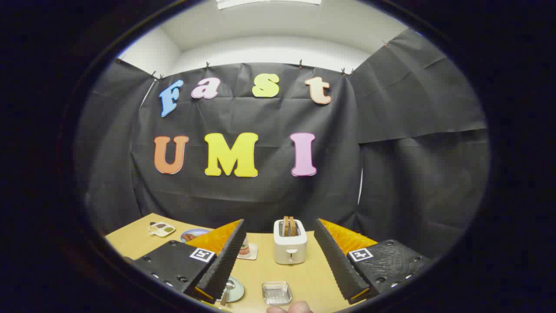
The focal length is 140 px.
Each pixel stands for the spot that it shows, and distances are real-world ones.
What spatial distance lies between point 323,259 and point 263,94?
3.681 feet

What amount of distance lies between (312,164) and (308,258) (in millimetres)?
611

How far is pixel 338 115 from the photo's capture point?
86.5 cm

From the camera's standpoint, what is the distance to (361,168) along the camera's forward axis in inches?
32.06

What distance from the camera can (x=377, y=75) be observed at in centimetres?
58.4

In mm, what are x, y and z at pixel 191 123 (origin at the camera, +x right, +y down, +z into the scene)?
(-605, -274, 765)

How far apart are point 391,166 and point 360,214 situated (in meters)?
0.42

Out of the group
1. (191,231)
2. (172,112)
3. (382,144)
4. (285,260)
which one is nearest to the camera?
(285,260)

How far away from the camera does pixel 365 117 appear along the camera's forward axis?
0.78 meters

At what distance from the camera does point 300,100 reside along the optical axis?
879 mm

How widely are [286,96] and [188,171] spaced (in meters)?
0.87

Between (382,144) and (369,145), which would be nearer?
(382,144)

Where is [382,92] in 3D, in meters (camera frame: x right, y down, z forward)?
(0.615, -0.468, 0.588)

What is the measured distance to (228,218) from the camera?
2.501 ft

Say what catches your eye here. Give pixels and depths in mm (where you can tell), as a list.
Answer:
- tan table [312,278]
- coaster [252,255]: 452 mm
- pale round plate [236,290]
- white toaster [290,247]: 380 mm
- small square wire cutlery holder [276,293]
- small tray [161,228]

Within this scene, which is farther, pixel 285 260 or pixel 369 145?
pixel 369 145

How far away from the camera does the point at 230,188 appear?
2.565 ft

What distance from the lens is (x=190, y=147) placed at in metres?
0.76
